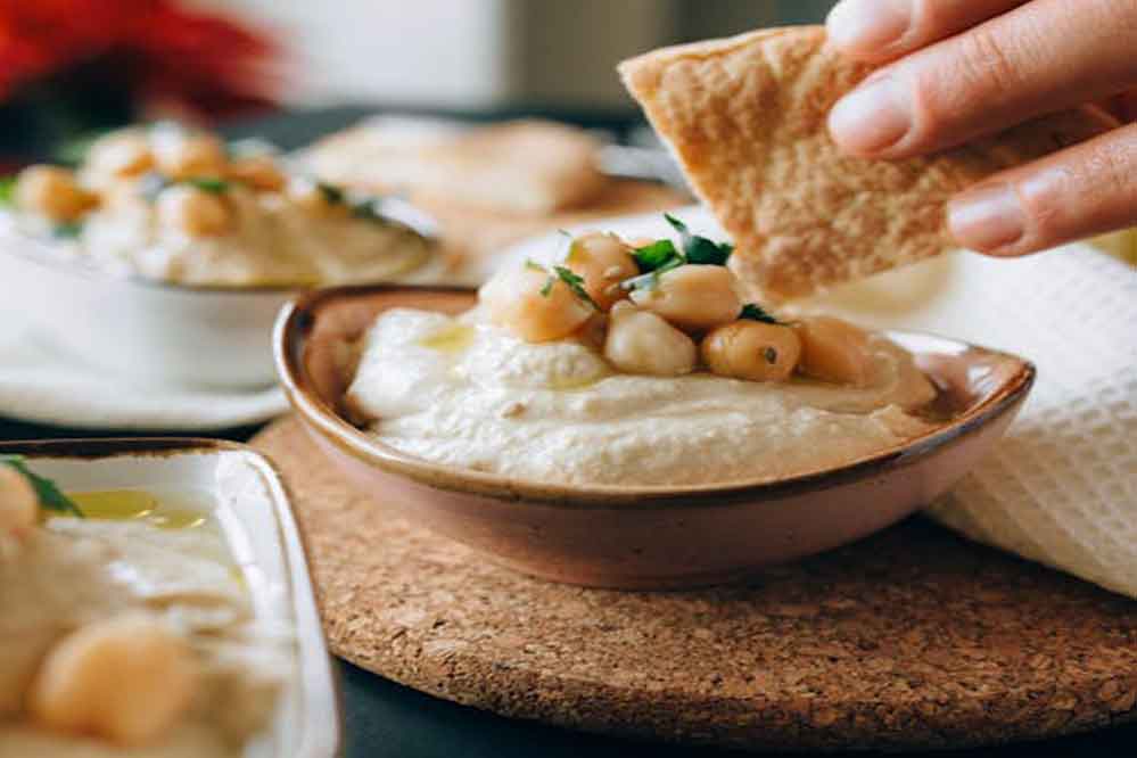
A string stretched from point (275,551) to the chickpea at (116,681) would measure four centimetres.
The depth of the chickpea at (116,681) is twenty-three centimetres.
The camera sees point (1026,62) at a depth of thirty-four centimetres.
Between point (275,551) and point (799,461), the greater distance from the camera belongs to point (799,461).
